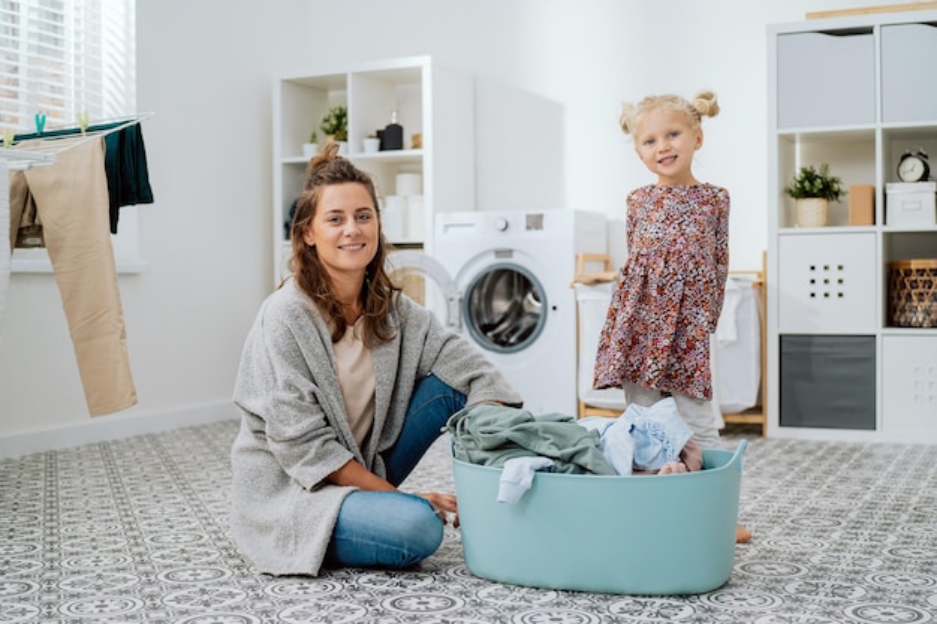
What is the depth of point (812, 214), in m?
4.027
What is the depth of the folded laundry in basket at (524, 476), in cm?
182.5
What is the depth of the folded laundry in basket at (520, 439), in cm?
189.2
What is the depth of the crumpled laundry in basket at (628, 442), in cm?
193.8
